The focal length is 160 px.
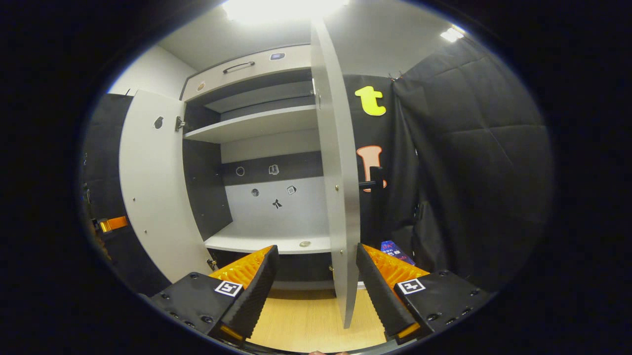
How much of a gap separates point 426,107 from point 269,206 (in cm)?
105.8

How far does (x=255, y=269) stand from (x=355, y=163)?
12.8 cm

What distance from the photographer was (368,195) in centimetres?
93.1

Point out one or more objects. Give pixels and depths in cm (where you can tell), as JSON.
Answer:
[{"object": "blue packet", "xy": [392, 249], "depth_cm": 62.3}, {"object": "handle", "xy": [238, 65]}, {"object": "bottom shelf", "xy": [266, 241], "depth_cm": 49.5}, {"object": "shoe cabinet", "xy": [256, 123], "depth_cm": 41.8}]

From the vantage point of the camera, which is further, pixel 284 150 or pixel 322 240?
pixel 284 150

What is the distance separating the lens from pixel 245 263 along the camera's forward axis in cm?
10.3

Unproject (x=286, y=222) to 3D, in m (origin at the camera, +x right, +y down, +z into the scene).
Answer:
(-0.127, 0.197, 0.640)

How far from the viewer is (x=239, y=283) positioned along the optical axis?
0.07 metres

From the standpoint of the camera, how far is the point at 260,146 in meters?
0.61

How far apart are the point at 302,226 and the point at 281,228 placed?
0.292 feet

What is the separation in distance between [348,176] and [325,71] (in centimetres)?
12.9

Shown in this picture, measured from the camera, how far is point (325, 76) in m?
0.14

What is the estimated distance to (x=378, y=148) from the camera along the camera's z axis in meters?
0.94

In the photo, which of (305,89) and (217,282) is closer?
(217,282)

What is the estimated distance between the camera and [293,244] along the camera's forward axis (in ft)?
1.58

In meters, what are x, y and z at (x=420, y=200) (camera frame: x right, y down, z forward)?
(0.701, 0.145, 0.897)

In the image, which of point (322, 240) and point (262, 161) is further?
point (262, 161)

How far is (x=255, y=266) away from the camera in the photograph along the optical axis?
0.10 m
